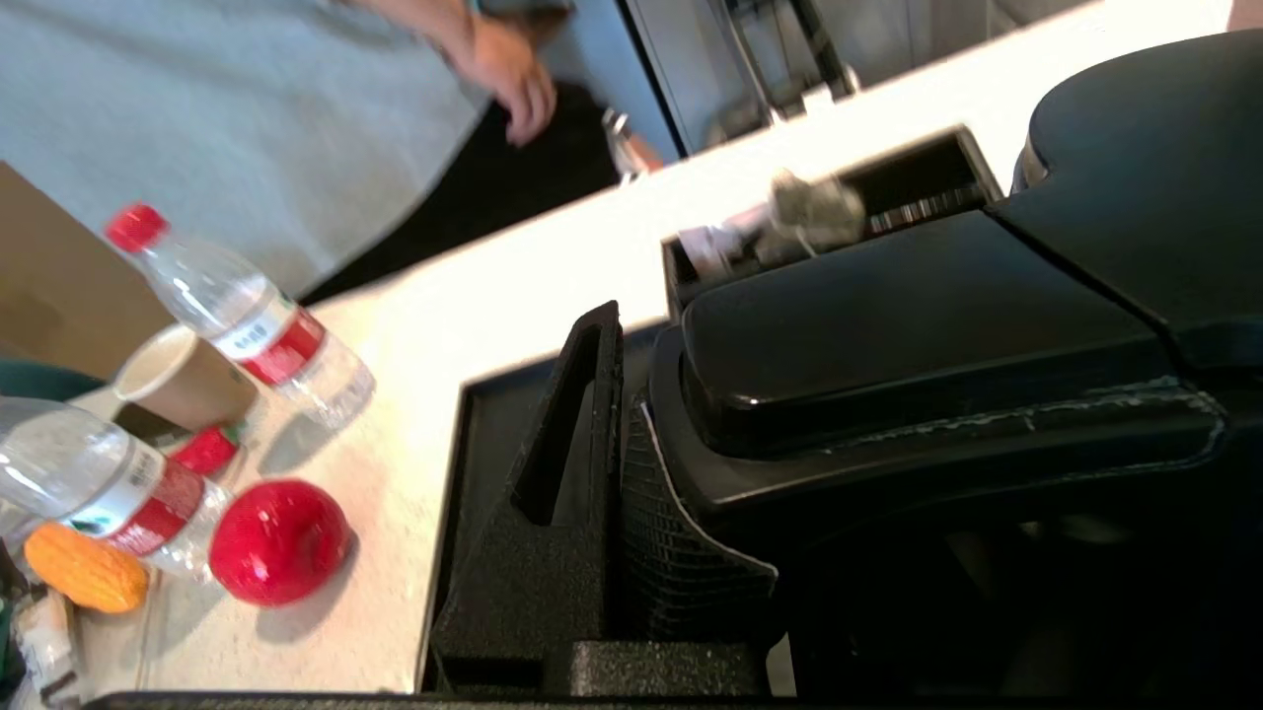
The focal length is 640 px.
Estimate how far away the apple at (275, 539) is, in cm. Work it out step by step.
Actual size ≈ 7.7 cm
Edge pixels: (235, 499), (322, 586)
Size in the image = √((322 - 235)² + (586 - 499)²) = 123 px
Distance = focal length · actual size / size in the image = 640 · 7.7 / 123 = 40.1 cm
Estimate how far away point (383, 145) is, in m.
0.666
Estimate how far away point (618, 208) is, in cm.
55.9
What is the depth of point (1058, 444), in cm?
6.1
